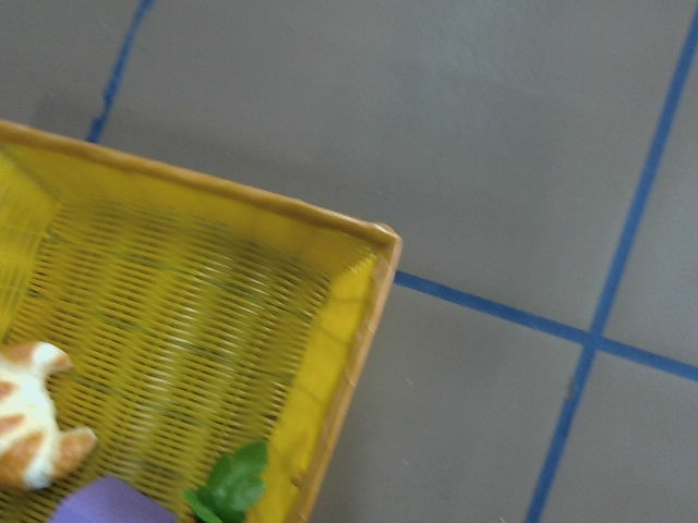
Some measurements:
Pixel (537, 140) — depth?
37.0 cm
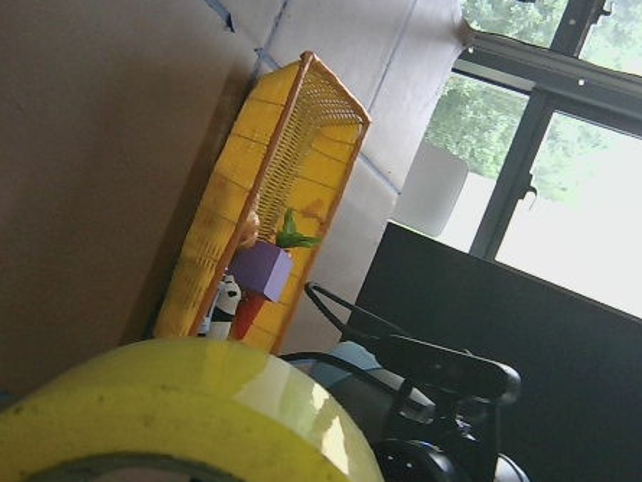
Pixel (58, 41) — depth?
48.8 cm
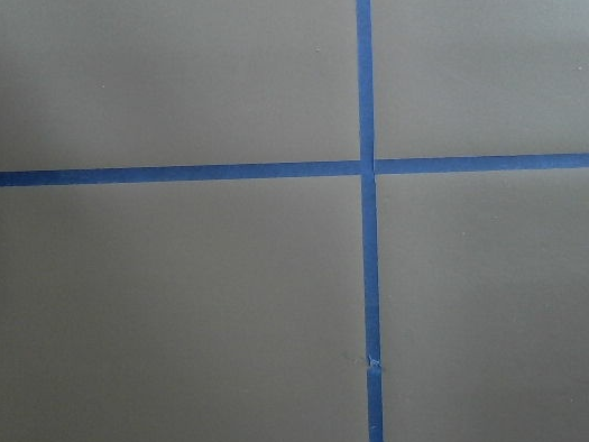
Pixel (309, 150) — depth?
35.0 cm
